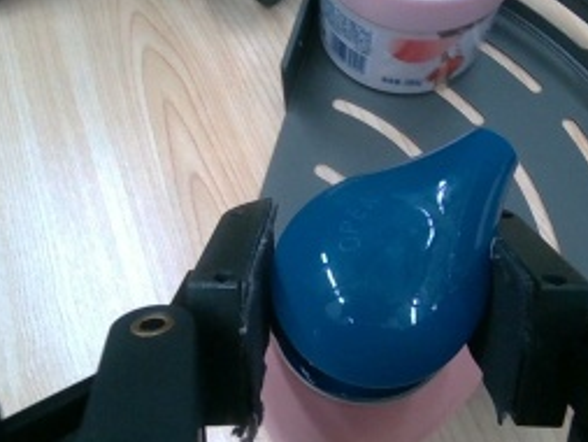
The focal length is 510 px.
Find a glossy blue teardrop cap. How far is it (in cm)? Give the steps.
Location: (382, 250)
Endpoints: (276, 322), (491, 240)
Span in the image = √((491 − 276)² + (322 − 240)²) = 230 px
Real span ≈ 4.1 cm
Depth = focal length × real span / span in the image = 510 × 4.1 / 230 = 9.1 cm
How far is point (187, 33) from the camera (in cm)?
29.5
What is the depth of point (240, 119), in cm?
27.3
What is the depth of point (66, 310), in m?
0.236
